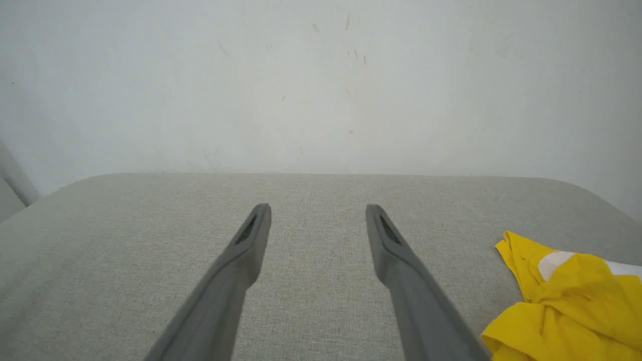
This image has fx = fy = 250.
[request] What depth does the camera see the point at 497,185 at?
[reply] 0.420 meters
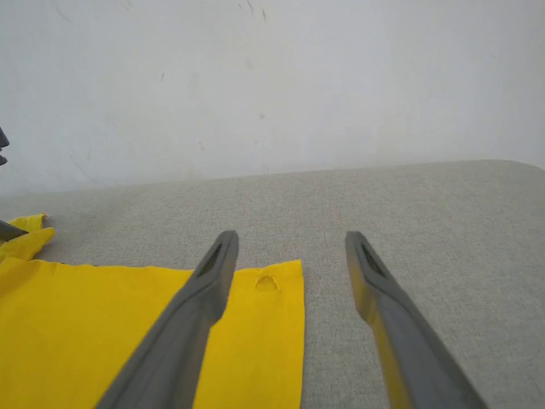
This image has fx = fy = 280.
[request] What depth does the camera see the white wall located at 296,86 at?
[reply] 0.465 meters
